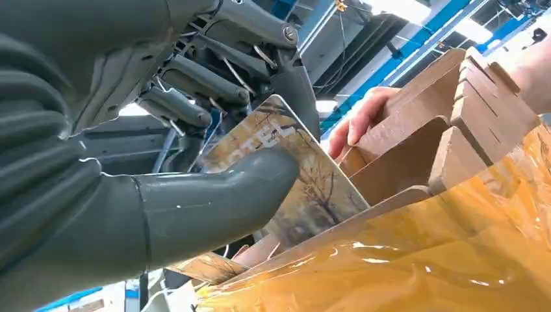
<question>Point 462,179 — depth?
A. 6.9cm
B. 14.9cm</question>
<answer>A. 6.9cm</answer>
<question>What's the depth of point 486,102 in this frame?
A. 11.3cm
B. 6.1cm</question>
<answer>A. 11.3cm</answer>
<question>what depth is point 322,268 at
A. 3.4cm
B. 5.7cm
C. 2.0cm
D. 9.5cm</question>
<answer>D. 9.5cm</answer>
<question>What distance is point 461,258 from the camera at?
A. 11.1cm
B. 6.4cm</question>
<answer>B. 6.4cm</answer>
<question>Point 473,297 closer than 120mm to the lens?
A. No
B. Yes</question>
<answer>B. Yes</answer>
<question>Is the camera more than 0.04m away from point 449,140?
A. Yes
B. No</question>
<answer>A. Yes</answer>
